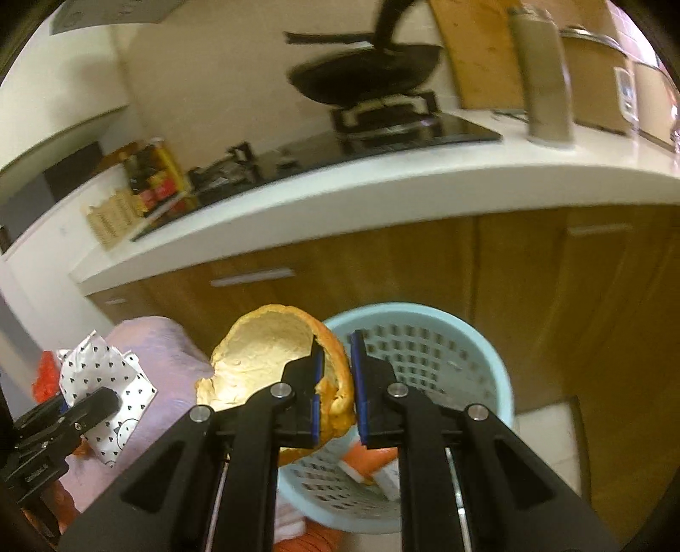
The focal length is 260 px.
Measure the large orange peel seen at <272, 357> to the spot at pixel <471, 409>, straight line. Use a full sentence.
The spot at pixel <471, 409> lies at a distance from the large orange peel seen at <272, 357> of about 9.9 centimetres.
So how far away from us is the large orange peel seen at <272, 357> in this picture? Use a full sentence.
In this image, the depth of the large orange peel seen at <272, 357> is roughly 13.0 centimetres.
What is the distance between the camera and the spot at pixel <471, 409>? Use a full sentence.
The z-distance from the camera to the spot at pixel <471, 409> is 6.4 centimetres.
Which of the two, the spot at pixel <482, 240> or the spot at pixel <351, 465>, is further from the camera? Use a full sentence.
Out of the spot at pixel <482, 240> and the spot at pixel <351, 465>, the one further from the camera is the spot at pixel <351, 465>.
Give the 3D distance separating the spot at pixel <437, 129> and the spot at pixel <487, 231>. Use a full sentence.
The spot at pixel <437, 129> and the spot at pixel <487, 231> sit about 19.1 centimetres from each other.
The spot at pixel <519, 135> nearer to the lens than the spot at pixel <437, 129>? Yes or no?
Yes.
